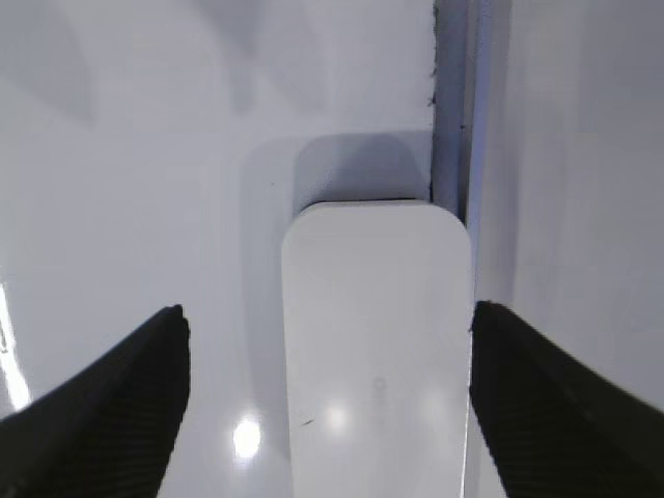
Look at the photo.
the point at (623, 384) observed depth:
22.9 centimetres
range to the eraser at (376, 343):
17.5 centimetres
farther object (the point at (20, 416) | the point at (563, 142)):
the point at (563, 142)
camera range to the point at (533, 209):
20.2 centimetres
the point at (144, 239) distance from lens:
19.3 centimetres
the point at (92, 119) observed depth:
18.0 centimetres
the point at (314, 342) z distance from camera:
17.5 centimetres
